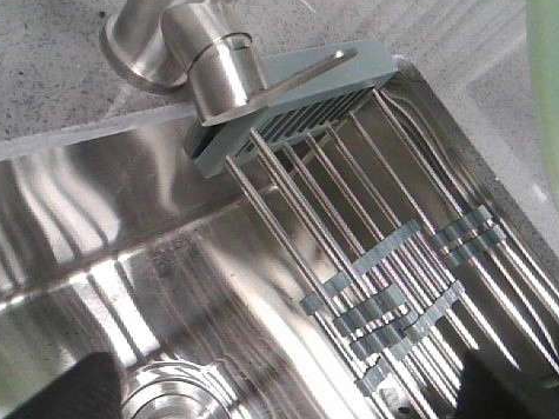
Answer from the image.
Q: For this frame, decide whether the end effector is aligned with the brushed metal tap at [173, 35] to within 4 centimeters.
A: No
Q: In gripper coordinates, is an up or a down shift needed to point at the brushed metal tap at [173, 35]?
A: Shift up.
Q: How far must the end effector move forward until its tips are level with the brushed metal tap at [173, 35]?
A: 209 millimeters or so.
